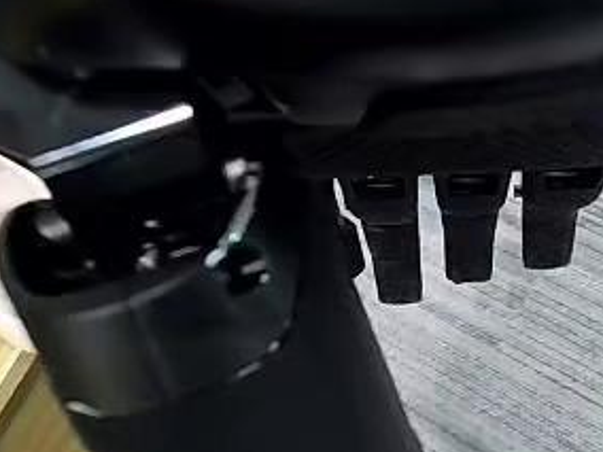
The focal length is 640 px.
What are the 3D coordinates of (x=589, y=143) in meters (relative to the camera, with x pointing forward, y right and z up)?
(0.065, 0.030, 0.009)

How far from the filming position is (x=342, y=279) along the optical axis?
0.070 m

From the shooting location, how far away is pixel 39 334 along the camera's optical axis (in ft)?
0.209

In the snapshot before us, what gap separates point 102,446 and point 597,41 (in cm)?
5.9

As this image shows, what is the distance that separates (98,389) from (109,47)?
0.100 feet

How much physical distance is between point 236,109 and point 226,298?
17 mm

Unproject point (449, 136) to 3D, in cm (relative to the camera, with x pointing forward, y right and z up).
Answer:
(6.3, 1.4, 0.9)

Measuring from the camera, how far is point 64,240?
0.066m

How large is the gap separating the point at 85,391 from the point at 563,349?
548mm

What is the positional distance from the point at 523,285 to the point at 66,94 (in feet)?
1.848

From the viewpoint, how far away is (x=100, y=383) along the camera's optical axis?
6.3 centimetres

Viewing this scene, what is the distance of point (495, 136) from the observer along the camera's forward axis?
0.063 m

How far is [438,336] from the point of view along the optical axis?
1.918 feet

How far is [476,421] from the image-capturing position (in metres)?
0.543

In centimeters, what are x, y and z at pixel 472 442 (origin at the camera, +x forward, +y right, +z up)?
(53.7, 15.1, -19.2)

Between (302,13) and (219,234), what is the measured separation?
0.83 inches

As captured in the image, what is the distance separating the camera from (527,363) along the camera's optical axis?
546 millimetres

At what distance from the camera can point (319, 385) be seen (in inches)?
2.60
